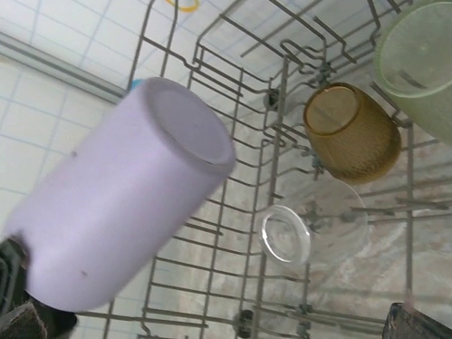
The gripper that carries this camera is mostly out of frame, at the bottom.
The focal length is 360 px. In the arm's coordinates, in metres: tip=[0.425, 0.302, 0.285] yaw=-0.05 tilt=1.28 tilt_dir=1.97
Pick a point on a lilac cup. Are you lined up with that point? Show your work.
Lilac cup: at (124, 194)
Where the gripper would land if lowered vertically: right of the picture
Offset right in the picture ≈ -0.049 m
Offset up in the picture ≈ 0.064 m
Picture right, in the arm's axes = (cos(yaw), sin(yaw)) = (cos(-0.05), sin(-0.05)) = (0.999, -0.050)
Picture up, in the arm's axes = (-sin(yaw), cos(yaw)) = (0.050, 0.999)
Move = offset right × picture right + offset up × picture up = -0.049 × (0.999, -0.050) + 0.064 × (0.050, 0.999) = (-0.046, 0.066) m
New position = tip + move = (0.425, 0.302) + (-0.046, 0.066) = (0.379, 0.368) m
Distance to move = √((-0.046)² + 0.066²) = 0.080 m
Lined up (within 0.02 m)? 0.080 ≥ 0.02, so no
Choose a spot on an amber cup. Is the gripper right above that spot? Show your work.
Amber cup: at (351, 132)
Where the gripper would land if lowered vertically: right of the picture
Offset right in the picture ≈ -0.028 m
Offset up in the picture ≈ 0.171 m
Picture right, in the arm's axes = (cos(yaw), sin(yaw)) = (cos(-0.05), sin(-0.05)) = (0.999, -0.050)
Picture up, in the arm's axes = (-sin(yaw), cos(yaw)) = (0.050, 0.999)
Move = offset right × picture right + offset up × picture up = -0.028 × (0.999, -0.050) + 0.171 × (0.050, 0.999) = (-0.019, 0.172) m
New position = tip + move = (0.425, 0.302) + (-0.019, 0.172) = (0.406, 0.474) m
Distance to move = √((-0.019)² + 0.172²) = 0.173 m
Lined up (within 0.02 m)? 0.173 ≥ 0.02, so no
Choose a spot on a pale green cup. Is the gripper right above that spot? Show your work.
Pale green cup: at (441, 67)
Where the gripper would land if lowered vertically: right of the picture
Offset right in the picture ≈ 0.050 m (measured in the arm's xy plane; from this camera angle, the point appears left of the landing spot)
Offset up in the picture ≈ 0.142 m
Picture right, in the arm's axes = (cos(yaw), sin(yaw)) = (cos(-0.05), sin(-0.05)) = (0.999, -0.050)
Picture up, in the arm's axes = (-sin(yaw), cos(yaw)) = (0.050, 0.999)
Move = offset right × picture right + offset up × picture up = 0.050 × (0.999, -0.050) + 0.142 × (0.050, 0.999) = (0.057, 0.139) m
New position = tip + move = (0.425, 0.302) + (0.057, 0.139) = (0.482, 0.441) m
Distance to move = √(0.057² + 0.139²) = 0.150 m
Lined up (within 0.02 m)? 0.150 ≥ 0.02, so no
